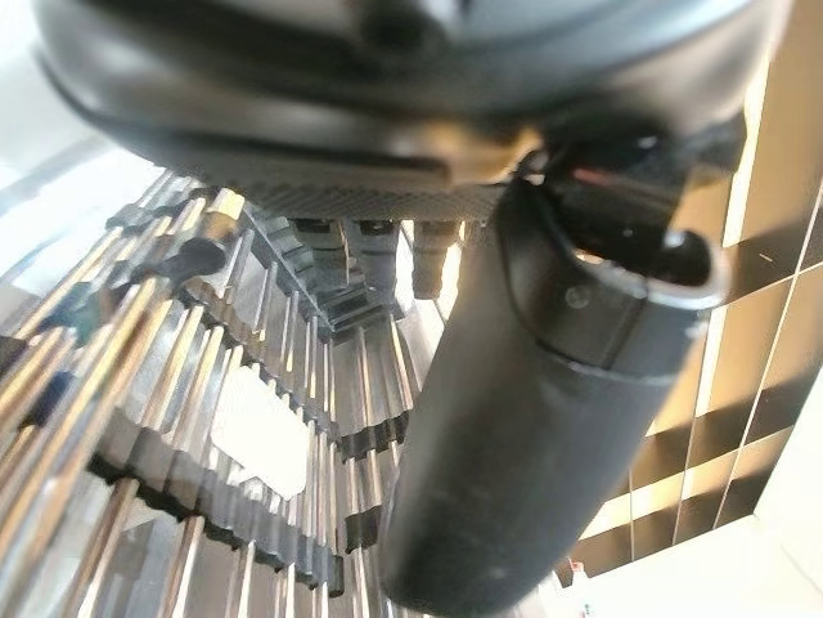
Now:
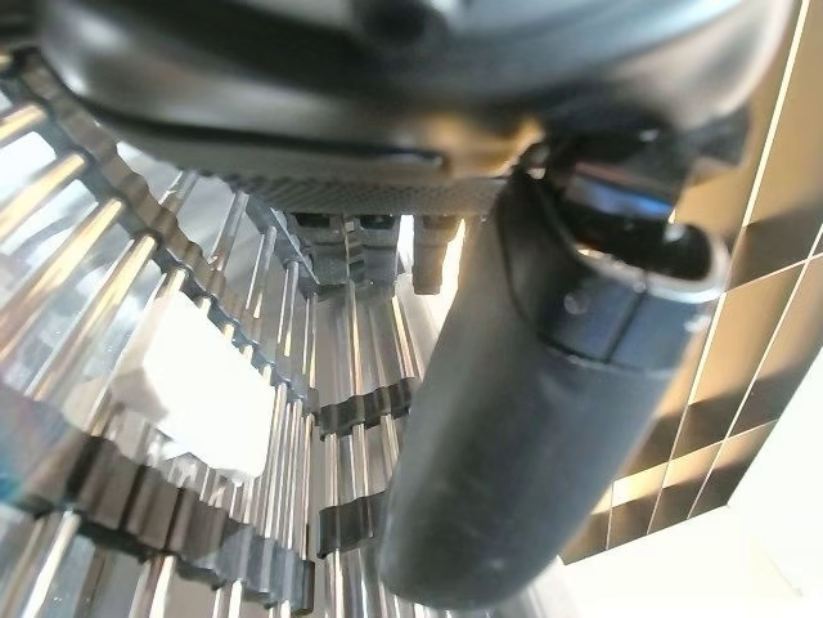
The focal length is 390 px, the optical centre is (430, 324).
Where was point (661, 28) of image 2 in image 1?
on the gripper
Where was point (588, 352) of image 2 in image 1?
on the gripper
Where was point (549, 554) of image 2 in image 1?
on the gripper
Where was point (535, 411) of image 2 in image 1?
on the gripper
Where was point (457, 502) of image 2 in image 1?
on the gripper
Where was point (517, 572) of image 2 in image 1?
on the gripper
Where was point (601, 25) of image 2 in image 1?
on the gripper
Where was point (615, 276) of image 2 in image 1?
on the gripper
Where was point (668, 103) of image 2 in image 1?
on the gripper
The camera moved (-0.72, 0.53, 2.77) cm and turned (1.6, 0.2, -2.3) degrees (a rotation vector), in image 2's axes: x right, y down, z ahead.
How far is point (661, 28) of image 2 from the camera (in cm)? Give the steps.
In image 1: it moves with the camera, so can't triangulate
Depth ≈ 4.0 cm
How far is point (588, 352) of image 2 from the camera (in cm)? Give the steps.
In image 1: it moves with the camera, so can't triangulate
Depth ≈ 5.2 cm
